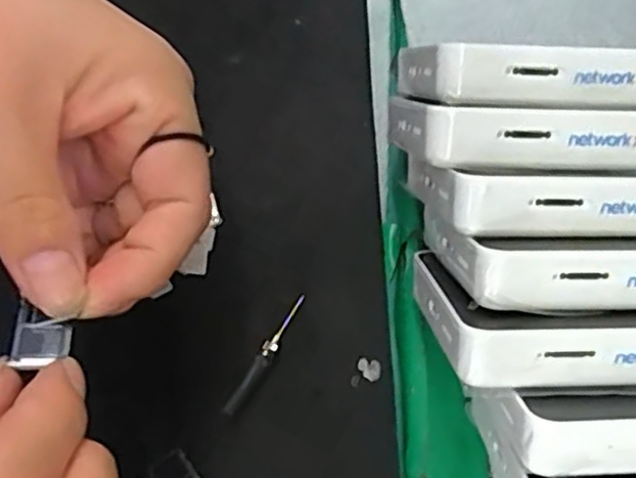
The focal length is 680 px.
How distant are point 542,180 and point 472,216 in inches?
0.87

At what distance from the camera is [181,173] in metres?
0.197

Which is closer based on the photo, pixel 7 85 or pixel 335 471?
pixel 7 85

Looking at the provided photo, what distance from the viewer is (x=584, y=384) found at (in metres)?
0.183

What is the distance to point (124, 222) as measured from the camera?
0.216 meters

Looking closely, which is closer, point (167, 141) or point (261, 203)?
point (167, 141)

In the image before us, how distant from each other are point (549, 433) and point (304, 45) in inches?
7.84

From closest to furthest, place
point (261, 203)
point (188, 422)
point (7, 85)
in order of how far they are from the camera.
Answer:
point (7, 85) → point (188, 422) → point (261, 203)

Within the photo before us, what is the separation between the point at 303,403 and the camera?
0.250 metres

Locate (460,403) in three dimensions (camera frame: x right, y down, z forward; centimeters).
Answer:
(5.4, 6.2, 24.8)

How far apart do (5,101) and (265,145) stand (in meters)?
0.121

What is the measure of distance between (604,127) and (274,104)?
0.138 m

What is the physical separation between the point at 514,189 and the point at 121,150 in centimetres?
11.4

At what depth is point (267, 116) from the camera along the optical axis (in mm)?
290

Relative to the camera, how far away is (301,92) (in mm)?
296

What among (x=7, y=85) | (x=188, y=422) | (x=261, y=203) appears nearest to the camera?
(x=7, y=85)

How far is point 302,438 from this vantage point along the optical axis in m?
0.244

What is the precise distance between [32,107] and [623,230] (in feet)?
0.548

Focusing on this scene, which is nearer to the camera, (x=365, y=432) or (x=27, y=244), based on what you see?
(x=27, y=244)

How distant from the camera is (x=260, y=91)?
0.962 ft

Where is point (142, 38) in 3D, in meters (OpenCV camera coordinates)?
(-0.049, -0.056, 0.201)

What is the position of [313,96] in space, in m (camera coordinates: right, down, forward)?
(-0.002, -0.059, 0.297)

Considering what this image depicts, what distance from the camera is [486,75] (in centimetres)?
21.4
